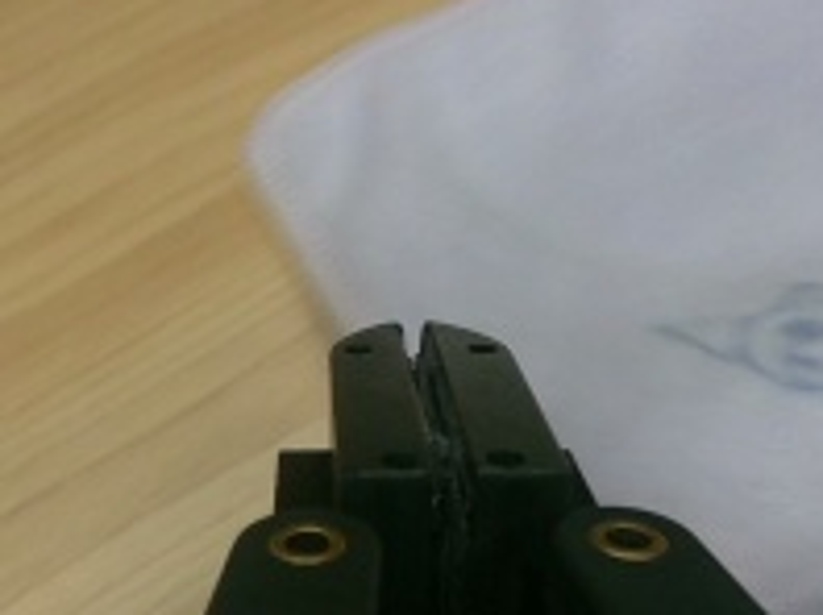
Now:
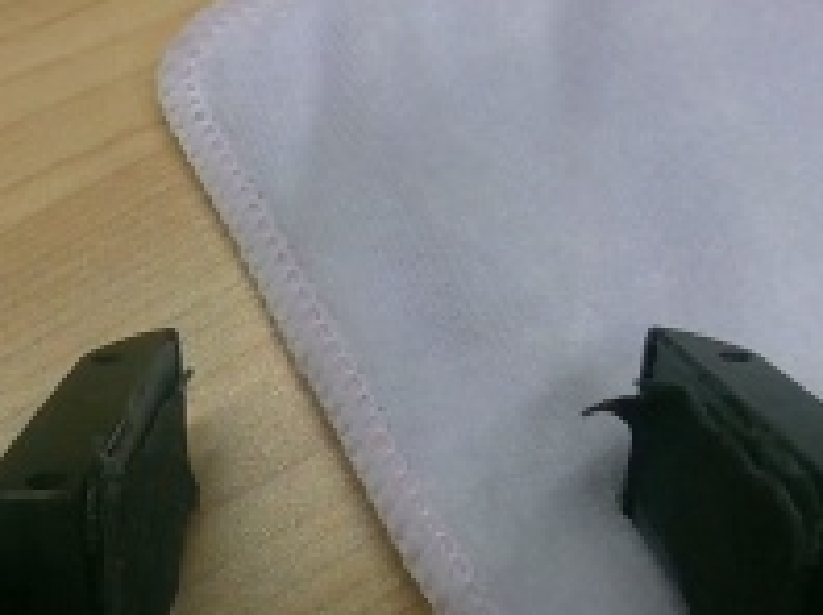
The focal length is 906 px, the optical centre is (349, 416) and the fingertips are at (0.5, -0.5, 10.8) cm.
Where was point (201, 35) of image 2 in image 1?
[273, 111]
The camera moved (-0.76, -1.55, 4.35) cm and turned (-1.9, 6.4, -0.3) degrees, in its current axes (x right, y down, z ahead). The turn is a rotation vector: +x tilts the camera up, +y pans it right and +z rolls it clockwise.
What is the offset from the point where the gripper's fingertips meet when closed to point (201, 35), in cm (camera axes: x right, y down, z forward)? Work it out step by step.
Same point in image 1: (273, 111)
Lens distortion: too large to triangulate
Estimated depth ~ 13.2 cm
Right of the camera = (x - centre x) * depth / focal length = (201 - 349) * 13.2 / 906 = -2.2 cm
Down from the camera = (y - centre y) * depth / focal length = (35 - 416) * 13.2 / 906 = -5.6 cm
Offset = (right, down, depth) - fingertips = (-2.2, -5.6, 13.2) - (0.5, -0.5, 10.8) = (-2.7, -5.1, 2.4) cm
Between the fingers? no
